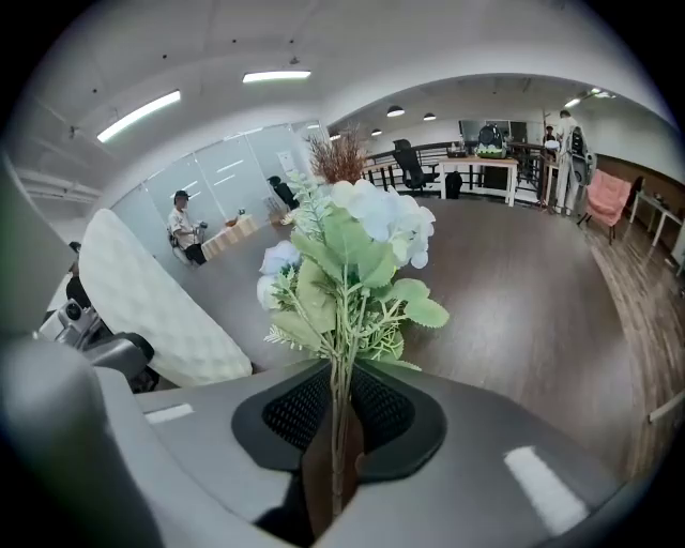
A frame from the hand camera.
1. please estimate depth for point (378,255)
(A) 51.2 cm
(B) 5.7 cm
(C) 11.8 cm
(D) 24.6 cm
C
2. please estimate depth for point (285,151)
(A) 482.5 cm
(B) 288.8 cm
B
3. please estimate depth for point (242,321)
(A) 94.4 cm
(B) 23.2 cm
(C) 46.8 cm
B
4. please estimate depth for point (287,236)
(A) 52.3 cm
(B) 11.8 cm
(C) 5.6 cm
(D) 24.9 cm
A
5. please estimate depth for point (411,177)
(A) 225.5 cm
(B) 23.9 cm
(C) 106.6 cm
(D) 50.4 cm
A
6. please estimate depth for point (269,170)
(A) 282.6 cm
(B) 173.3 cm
A
